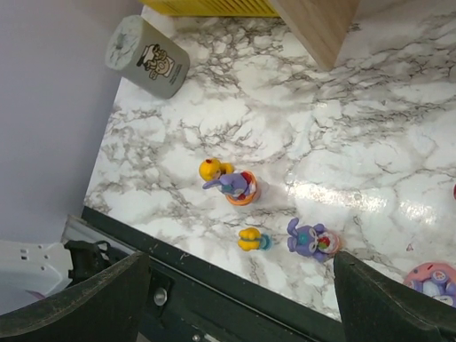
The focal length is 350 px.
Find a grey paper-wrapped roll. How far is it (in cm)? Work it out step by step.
Pixel: (146, 58)
Edges: (132, 82), (163, 34)
Span in the image = √((163 - 132)² + (82 - 34)²) = 57 px
Actual span ≈ 9.9 cm
Depth = focal length · actual span / span in the image = 350 · 9.9 / 57 = 60.8 cm
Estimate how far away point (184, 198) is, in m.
0.606
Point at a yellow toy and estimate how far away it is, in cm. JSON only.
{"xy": [211, 169], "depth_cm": 50.9}
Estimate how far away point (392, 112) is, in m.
0.426
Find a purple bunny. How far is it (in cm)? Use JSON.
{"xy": [235, 186], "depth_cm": 45.6}
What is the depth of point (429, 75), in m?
0.408
